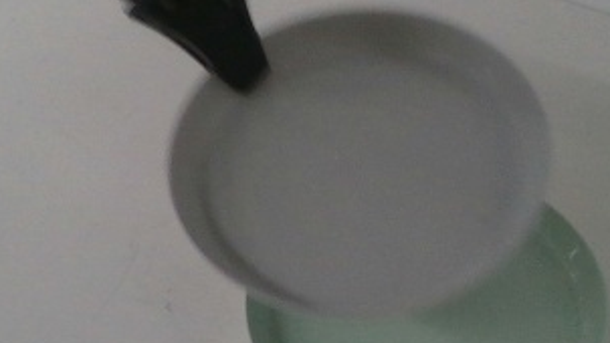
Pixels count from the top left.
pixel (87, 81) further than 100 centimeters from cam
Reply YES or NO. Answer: NO
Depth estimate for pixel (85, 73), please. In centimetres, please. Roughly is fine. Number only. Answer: 65
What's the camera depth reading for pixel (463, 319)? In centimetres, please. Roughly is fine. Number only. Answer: 48
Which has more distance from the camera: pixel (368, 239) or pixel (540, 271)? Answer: pixel (540, 271)
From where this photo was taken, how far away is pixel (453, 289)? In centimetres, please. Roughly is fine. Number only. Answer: 41
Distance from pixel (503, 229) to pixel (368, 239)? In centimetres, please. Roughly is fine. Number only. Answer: 6
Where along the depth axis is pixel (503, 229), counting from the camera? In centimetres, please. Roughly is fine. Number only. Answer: 43
